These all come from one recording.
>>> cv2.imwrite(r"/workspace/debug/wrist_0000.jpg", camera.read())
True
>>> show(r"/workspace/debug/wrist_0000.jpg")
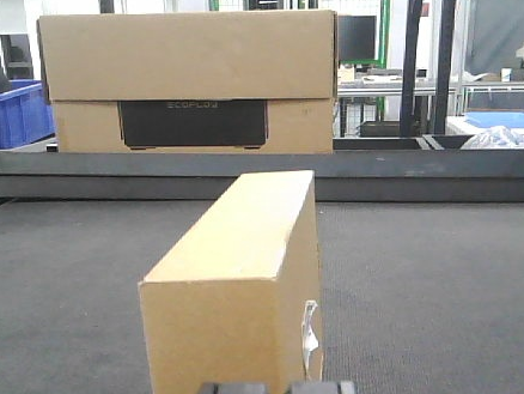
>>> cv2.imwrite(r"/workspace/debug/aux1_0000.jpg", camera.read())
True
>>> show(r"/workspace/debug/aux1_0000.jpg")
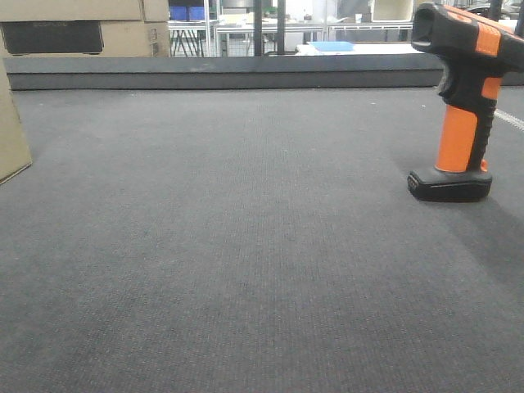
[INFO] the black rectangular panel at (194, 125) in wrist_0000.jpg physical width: 7.1 centimeters
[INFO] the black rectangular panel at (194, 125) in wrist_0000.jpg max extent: 24.0 centimeters
